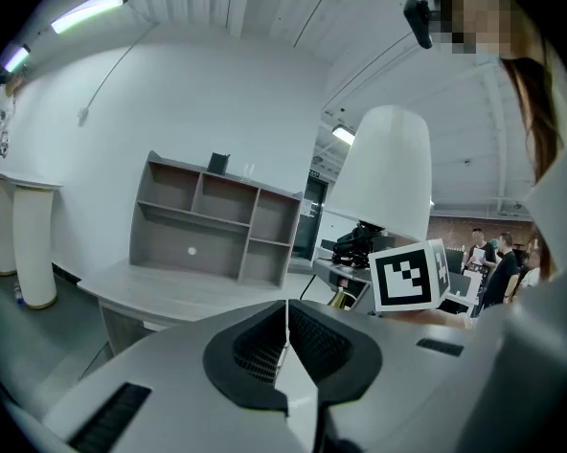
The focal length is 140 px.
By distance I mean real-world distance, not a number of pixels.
The distance of the point at x=266, y=359 from the point at x=378, y=198 is about 19.2 centimeters.
The point at x=308, y=166 has a depth from the camera of 98.6 centimeters.
The depth of the point at x=153, y=246 is 66.8 centimeters.
Out of the point at x=378, y=198 and the point at x=331, y=169, closest to the camera is the point at x=378, y=198.
Comparing how far the point at x=333, y=104 and the point at x=318, y=268 are from the camera, the farther is the point at x=333, y=104.
The camera is separated from the point at x=266, y=359 by 7.3 centimeters.
